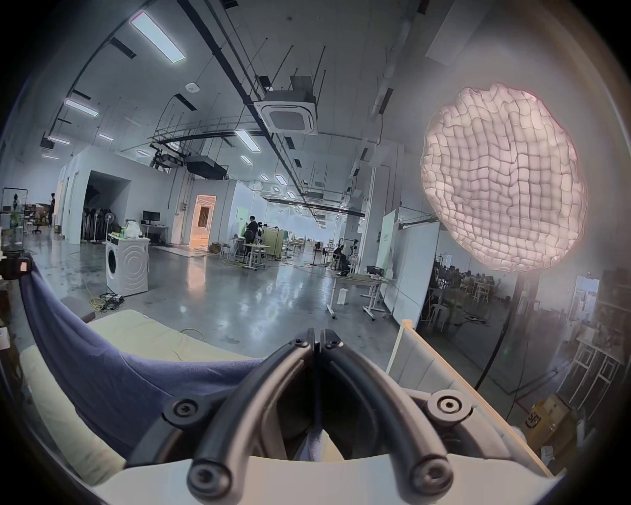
Camera distance of the surface at (347, 119) in metres?
Answer:
4.62
How long would a straight line from the surface at (298, 189) to the surface at (199, 272) be in metres?
Answer:
4.90
How far apart are the surface at (383, 255) and the surface at (349, 334) in real space, point to point in metres?
Answer:
2.08
How far is the surface at (203, 174) from where the picture was taken in metres?
Answer:
6.09
Where along the depth axis is the surface at (298, 189), counting from the camera in metres?
Answer:
7.20
